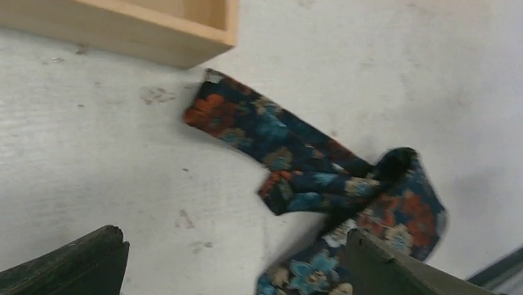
With the gripper as reference, the wooden box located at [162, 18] sits to the left.
Ignoring sideways offset, the wooden box is ahead of the fingertips along the tool axis by 3.6 inches.
